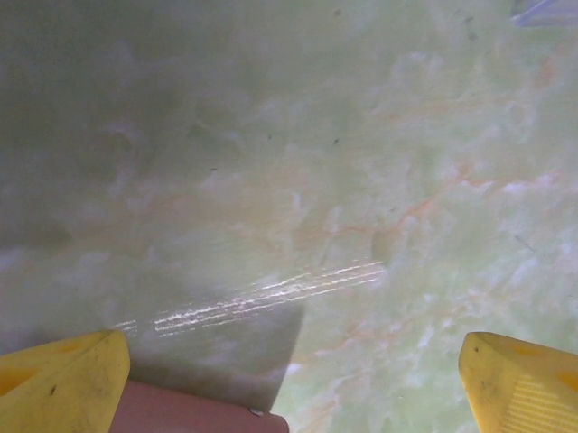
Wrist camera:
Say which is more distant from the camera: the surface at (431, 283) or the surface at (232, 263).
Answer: the surface at (431, 283)
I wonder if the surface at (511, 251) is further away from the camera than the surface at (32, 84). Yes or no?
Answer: yes
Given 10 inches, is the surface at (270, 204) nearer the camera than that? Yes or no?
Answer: yes
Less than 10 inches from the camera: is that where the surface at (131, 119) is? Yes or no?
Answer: yes
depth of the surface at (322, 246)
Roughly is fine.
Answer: 6 inches
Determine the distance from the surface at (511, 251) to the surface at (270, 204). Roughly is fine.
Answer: 6 inches
